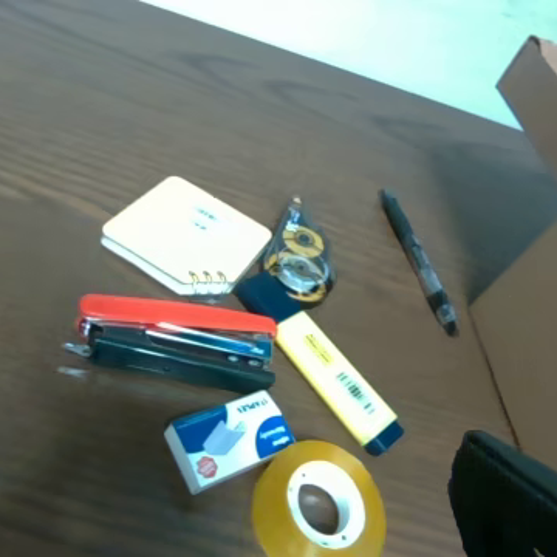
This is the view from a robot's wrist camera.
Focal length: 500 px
- Distance the end effector must still advance to come level with the yellow highlighter?
- around 13.7 centimetres
- is the tape roll located at x=314, y=463 more right than the gripper fingers
Write 1 for yes and 0 for no.
- 1
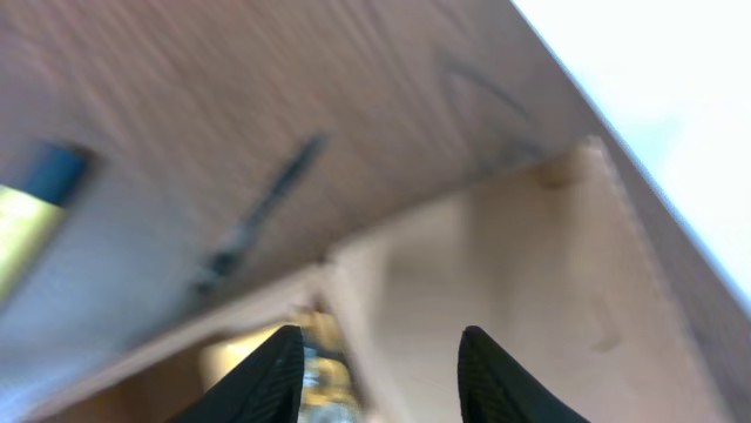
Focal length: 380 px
- Distance the end effector must still advance to come level with the yellow highlighter?
- around 13.3 centimetres
- is the yellow highlighter more right than the gripper fingers
Write 1 for yes and 0 for no.
- 0
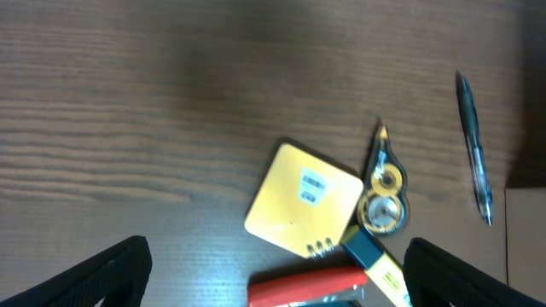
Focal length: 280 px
- Distance the end effector must still advance to come level with the yellow highlighter?
- around 10.0 centimetres
- is the yellow highlighter more right than the gripper fingers
Write 1 for yes and 0 for no.
- 1
